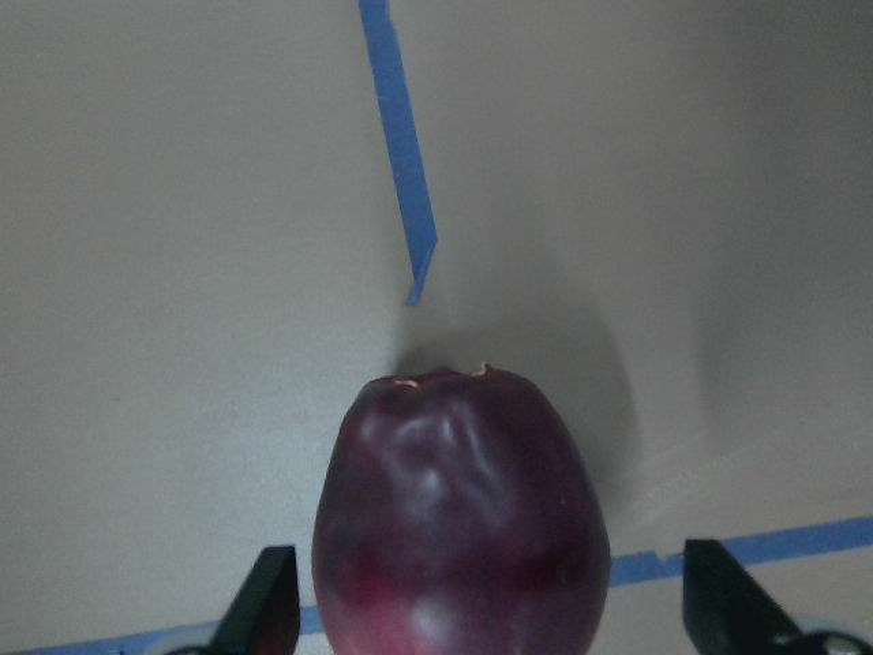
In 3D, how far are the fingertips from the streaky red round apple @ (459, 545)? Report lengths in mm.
I estimate 11 millimetres.
